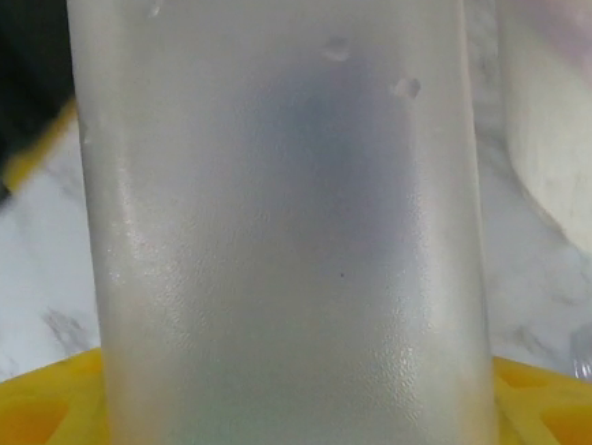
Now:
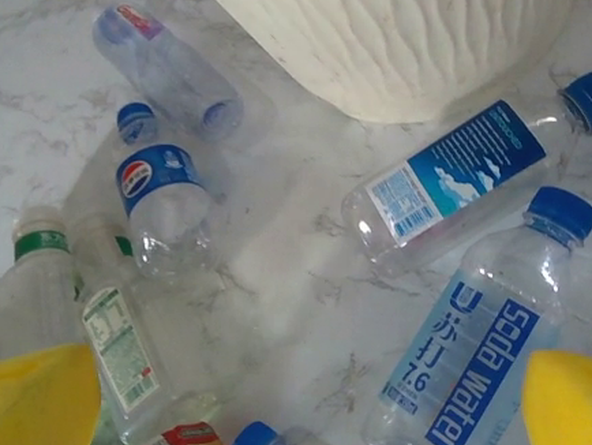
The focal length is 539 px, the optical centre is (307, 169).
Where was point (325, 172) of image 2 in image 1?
[532, 287]
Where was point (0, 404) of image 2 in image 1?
on the gripper
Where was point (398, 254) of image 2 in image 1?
out of view
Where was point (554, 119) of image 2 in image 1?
out of view
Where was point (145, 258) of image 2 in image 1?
hidden
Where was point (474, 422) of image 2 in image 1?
out of view
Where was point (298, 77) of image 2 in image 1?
[545, 197]
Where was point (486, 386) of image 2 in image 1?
out of view
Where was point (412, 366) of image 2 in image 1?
out of view
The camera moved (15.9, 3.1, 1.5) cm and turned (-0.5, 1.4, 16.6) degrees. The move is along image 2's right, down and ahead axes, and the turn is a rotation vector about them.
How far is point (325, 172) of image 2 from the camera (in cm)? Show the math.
Match in image 1: (532, 287)
Lens distortion: small
Without the rotation = (532, 287) rotated by (0.5, -1.4, -16.6) degrees = (540, 214)
Shift in x = 540 − 325 = 215 px
Pixels from centre = 540 − 307 = 233 px
Depth = (focal length × move right − pixels from centre × move ahead) ÷ shift = (539 × 15.9 − 233 × 1.5) ÷ 215 = (8570.1 − 349.5) ÷ 215 = 8220.6 ÷ 215 = 38.2 cm
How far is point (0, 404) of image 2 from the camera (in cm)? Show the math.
Match in image 1: it moves with the camera, so can't triangulate
Depth by eye ≈ 6.9 cm
